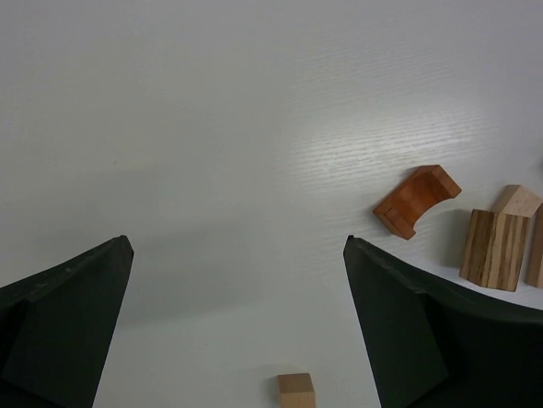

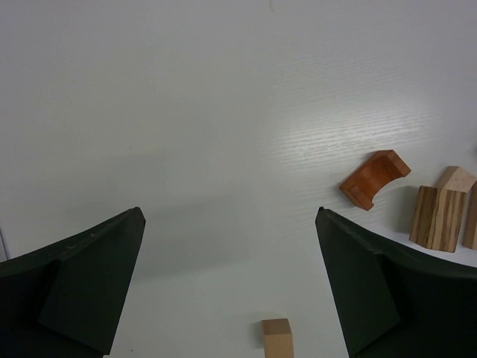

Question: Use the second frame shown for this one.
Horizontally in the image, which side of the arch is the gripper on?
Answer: Left.

